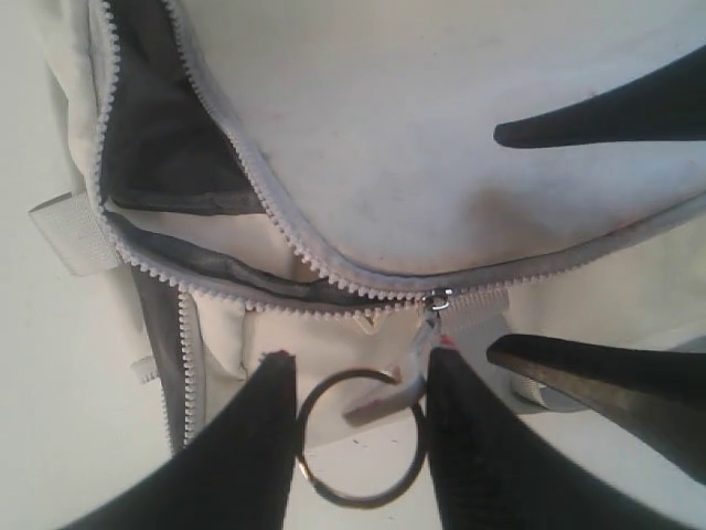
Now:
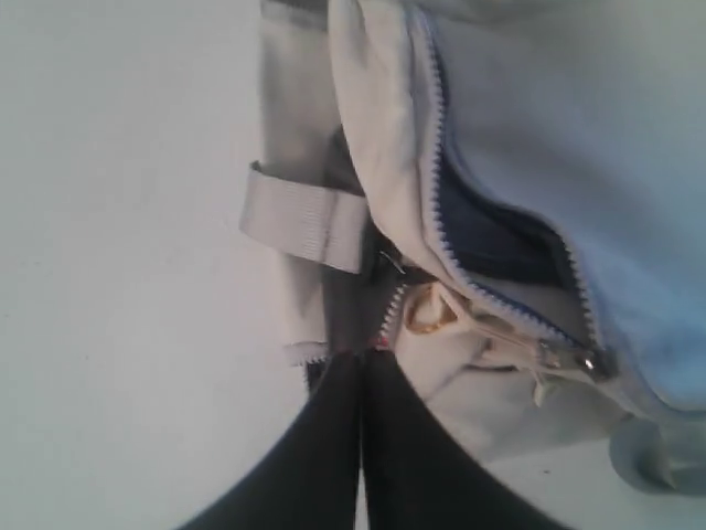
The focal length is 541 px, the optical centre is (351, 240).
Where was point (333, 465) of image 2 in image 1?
on the gripper
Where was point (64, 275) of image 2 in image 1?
out of view
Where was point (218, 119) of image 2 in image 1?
[35, 161]
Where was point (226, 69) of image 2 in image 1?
[32, 106]
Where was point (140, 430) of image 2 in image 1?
[28, 495]
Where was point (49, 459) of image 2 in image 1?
out of view
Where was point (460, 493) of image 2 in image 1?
on the gripper
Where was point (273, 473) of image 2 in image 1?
on the gripper
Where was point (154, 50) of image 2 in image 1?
out of view
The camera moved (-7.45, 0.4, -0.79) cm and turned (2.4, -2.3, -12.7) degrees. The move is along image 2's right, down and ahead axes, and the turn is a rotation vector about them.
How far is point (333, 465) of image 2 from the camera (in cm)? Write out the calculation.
Match in image 1: it moves with the camera, so can't triangulate
Depth by eye ≈ 7.4 cm
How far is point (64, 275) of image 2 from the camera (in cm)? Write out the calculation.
Match in image 1: out of view, so can't triangulate
Depth by eye ≈ 32.1 cm
